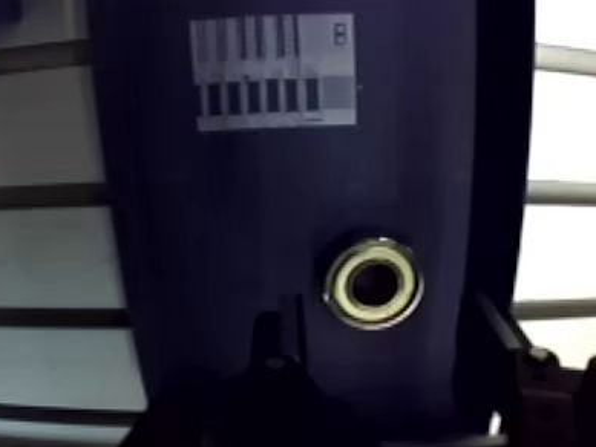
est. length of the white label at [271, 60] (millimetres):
50
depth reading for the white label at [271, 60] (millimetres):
174
